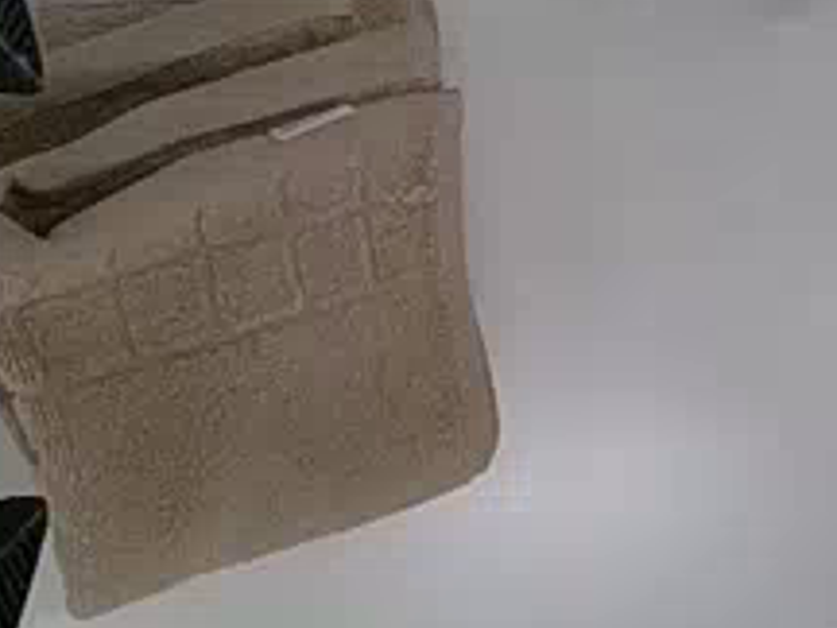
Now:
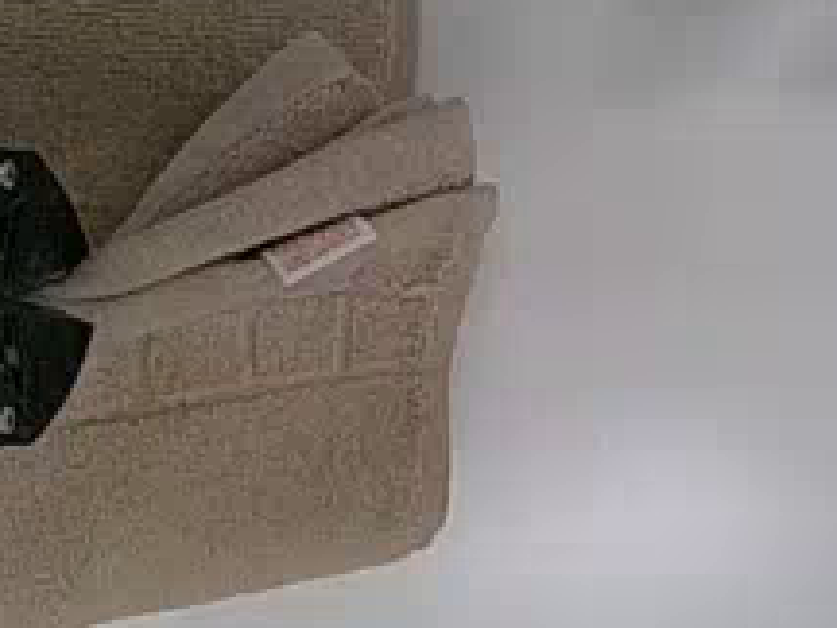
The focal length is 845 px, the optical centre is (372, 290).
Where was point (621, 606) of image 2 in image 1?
[632, 522]
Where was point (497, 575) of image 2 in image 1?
[528, 506]
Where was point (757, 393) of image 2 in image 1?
[728, 323]
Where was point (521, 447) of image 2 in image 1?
[540, 389]
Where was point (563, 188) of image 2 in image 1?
[559, 159]
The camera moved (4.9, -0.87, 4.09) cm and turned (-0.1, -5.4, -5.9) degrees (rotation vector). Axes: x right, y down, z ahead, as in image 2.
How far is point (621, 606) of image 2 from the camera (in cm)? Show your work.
Same point in image 1: (632, 522)
Lens distortion: small
Without the rotation = (632, 522) rotated by (0.1, 5.4, 5.9) degrees = (695, 559)
Disparity in x = 695 - 621 = 74 px
Pixels from centre = 695 - 372 = 323 px
Depth = (focal length * move right - pixels from centre * move ahead) / disparity = (845 * 4.9 - 323 * 4.09) / 74 = (4140.5 - 1321.07) / 74 = 2819.43 / 74 = 38.1 cm
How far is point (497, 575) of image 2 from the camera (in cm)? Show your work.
Same point in image 1: (528, 506)
Lens distortion: small
Without the rotation = (528, 506) rotated by (0.1, 5.4, 5.9) degrees = (588, 528)
Disparity in x = 588 - 497 = 91 px
Pixels from centre = 588 - 372 = 216 px
Depth = (focal length * move right - pixels from centre * move ahead) / disparity = (845 * 4.9 - 216 * 4.09) / 91 = (4140.5 - 883.44) / 91 = 3257.06 / 91 = 35.8 cm
